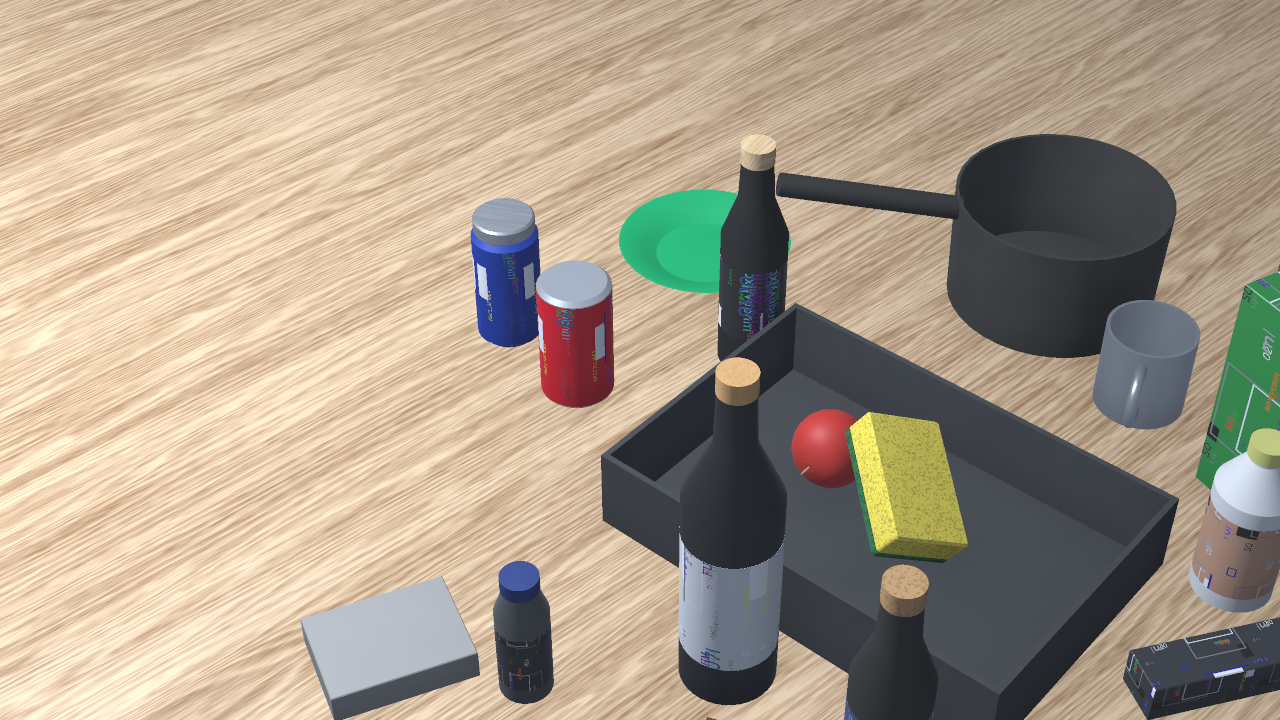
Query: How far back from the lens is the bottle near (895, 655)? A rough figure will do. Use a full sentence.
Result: Along the camera's viewing axis, the bottle near (895, 655) is 1.2 m out.
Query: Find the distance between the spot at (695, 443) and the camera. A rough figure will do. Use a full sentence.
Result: By my estimate, the spot at (695, 443) is 1.6 m from the camera.
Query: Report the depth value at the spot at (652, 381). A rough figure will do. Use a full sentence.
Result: From where the picture was taken, the spot at (652, 381) is about 1.7 m away.
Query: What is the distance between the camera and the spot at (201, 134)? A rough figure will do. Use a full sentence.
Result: The camera sees the spot at (201, 134) at a depth of 2.0 m.
